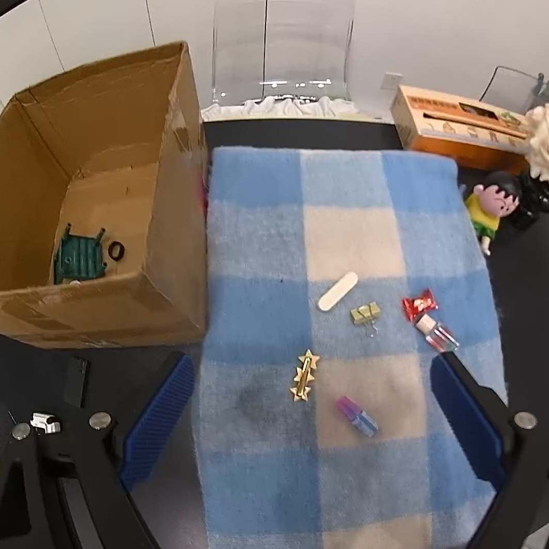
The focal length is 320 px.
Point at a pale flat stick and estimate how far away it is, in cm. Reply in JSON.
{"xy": [338, 290], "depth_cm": 37.7}
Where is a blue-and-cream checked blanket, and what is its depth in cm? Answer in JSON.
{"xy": [342, 214], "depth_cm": 42.4}
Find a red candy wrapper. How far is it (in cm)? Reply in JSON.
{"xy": [420, 304], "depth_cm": 37.5}
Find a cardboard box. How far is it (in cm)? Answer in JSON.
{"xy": [172, 255], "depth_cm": 22.4}
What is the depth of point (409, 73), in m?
1.18
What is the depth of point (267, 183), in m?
0.43
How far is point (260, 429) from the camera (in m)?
0.31
